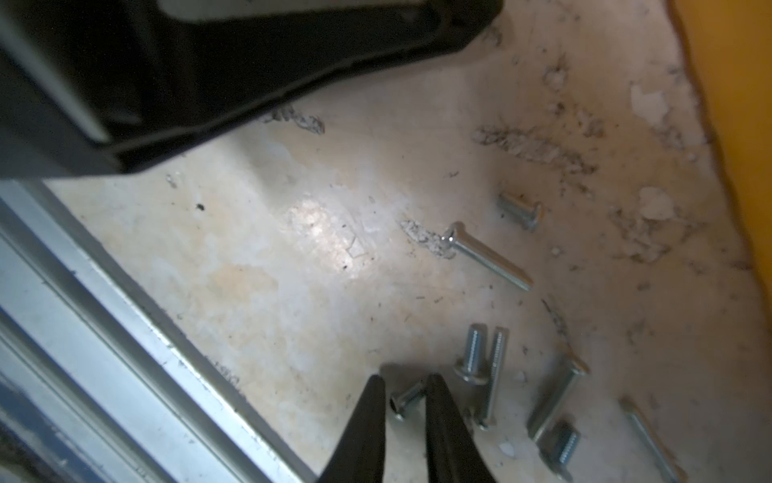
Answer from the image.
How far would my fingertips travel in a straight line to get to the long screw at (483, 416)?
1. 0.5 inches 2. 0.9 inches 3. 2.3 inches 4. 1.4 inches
4. 1.4 inches

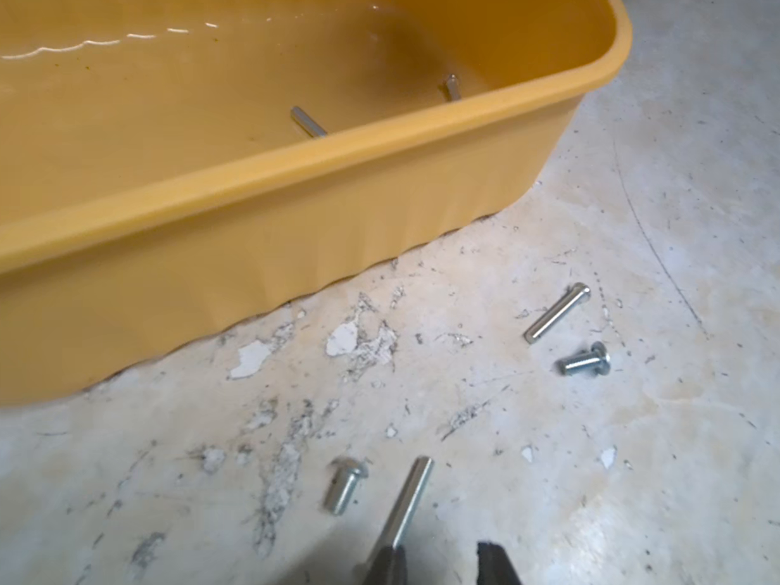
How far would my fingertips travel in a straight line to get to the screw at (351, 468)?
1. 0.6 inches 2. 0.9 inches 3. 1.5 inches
3. 1.5 inches

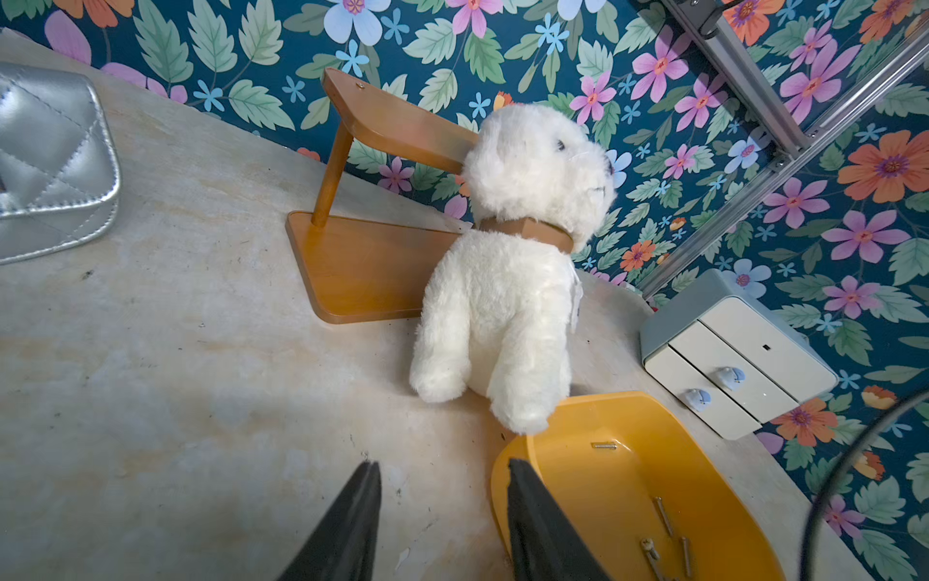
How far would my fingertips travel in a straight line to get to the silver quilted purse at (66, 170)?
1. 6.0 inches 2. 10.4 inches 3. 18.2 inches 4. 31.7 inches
2. 10.4 inches

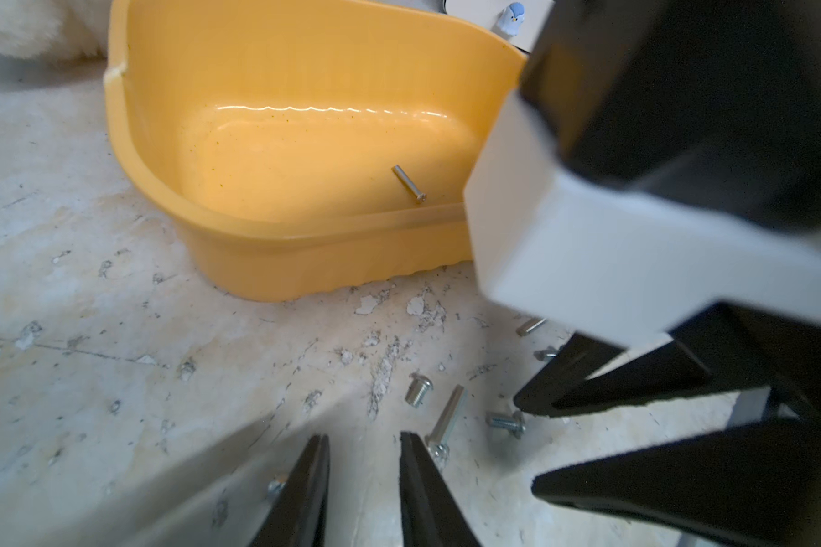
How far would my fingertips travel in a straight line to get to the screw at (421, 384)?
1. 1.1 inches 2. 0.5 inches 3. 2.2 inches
3. 2.2 inches

